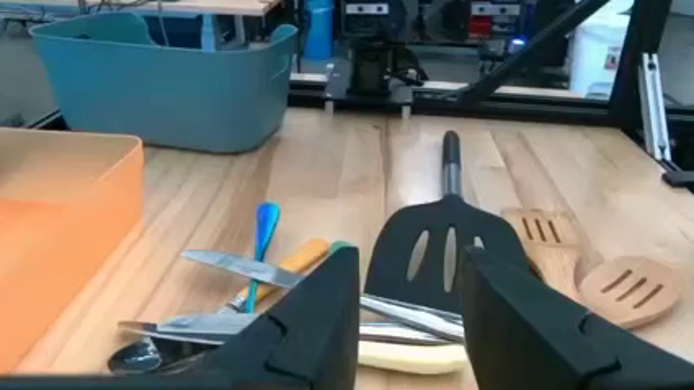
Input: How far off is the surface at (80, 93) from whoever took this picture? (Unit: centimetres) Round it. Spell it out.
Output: fifty-eight centimetres
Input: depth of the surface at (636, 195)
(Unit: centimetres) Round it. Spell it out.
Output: fifty-five centimetres
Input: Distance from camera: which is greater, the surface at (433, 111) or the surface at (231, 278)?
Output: the surface at (433, 111)
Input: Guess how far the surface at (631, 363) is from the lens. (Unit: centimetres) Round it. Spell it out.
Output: six centimetres
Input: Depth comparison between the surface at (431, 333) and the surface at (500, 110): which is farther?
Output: the surface at (500, 110)
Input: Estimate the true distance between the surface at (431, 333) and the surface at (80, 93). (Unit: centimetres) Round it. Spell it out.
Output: forty-seven centimetres
